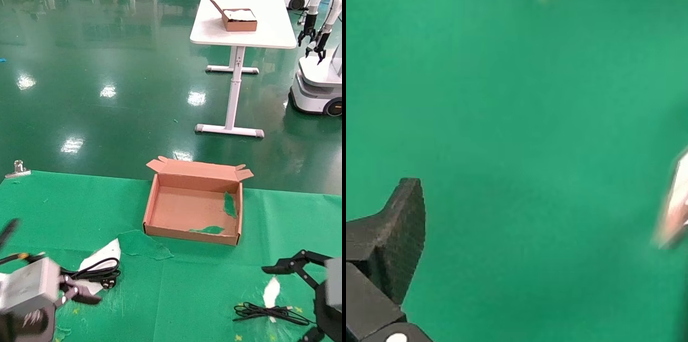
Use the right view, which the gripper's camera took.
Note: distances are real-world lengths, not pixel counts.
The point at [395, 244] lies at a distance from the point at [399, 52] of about 25 cm.
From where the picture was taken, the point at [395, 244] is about 13 cm away.
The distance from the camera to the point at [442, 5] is 36 cm.
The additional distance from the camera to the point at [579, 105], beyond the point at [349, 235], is 22 cm.
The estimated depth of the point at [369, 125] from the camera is 34 cm.
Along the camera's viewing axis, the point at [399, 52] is 35 cm out.
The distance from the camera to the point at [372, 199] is 32 cm.
